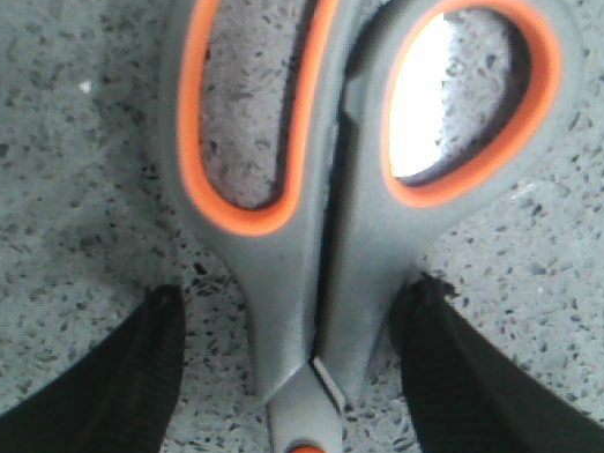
Question: What's the planar correction from the current tool axis to the scissors located at (x=320, y=272) in millimeters? No need to be exact. Spell it out.
Answer: right six millimetres / up ten millimetres

Question: What distance is the scissors located at (x=320, y=272) from the camera at in millimeters? No need to be exact. Spell it out.
Answer: one hundred nineteen millimetres

